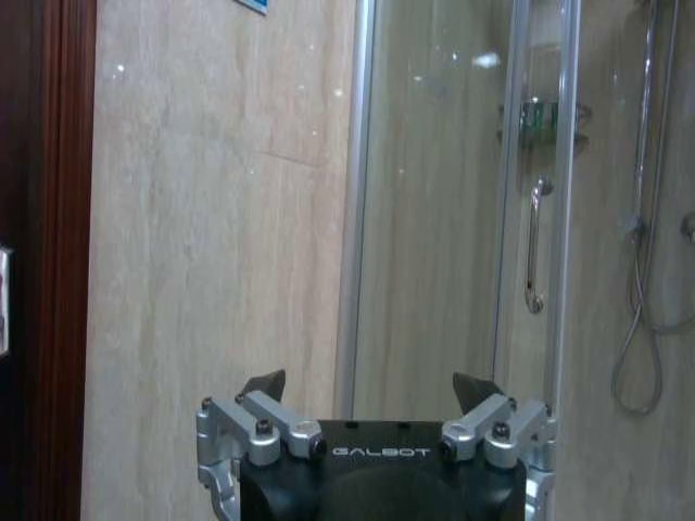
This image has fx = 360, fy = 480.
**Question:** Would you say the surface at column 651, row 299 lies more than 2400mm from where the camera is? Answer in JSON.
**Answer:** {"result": false}

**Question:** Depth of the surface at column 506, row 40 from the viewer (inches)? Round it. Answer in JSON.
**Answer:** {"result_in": 23}

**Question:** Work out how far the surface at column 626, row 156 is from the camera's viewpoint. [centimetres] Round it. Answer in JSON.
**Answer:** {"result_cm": 116}

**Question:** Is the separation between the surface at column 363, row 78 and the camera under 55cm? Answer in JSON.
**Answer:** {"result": false}

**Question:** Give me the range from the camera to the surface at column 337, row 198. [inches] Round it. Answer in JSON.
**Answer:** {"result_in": 33}

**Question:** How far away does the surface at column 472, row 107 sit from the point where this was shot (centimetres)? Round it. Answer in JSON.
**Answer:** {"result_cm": 63}

